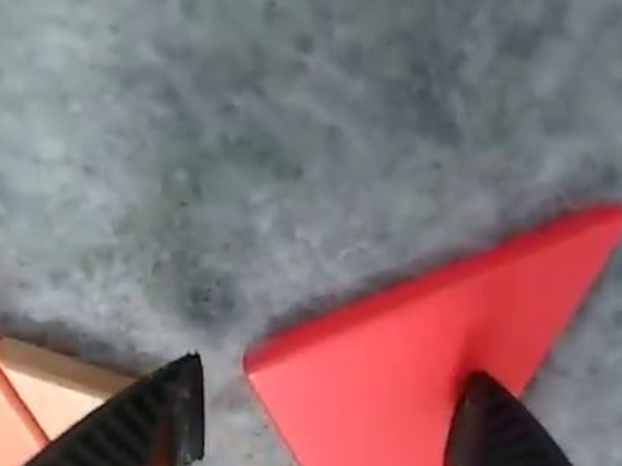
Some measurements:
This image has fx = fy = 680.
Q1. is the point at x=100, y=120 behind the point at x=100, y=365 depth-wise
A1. Nope

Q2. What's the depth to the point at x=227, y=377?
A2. About 12.9 cm

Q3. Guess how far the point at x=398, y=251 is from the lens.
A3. About 11.8 cm

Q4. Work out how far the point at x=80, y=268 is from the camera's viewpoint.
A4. About 11.7 cm

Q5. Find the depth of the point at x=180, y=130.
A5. About 10.7 cm

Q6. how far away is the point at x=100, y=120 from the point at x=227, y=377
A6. About 5.4 cm

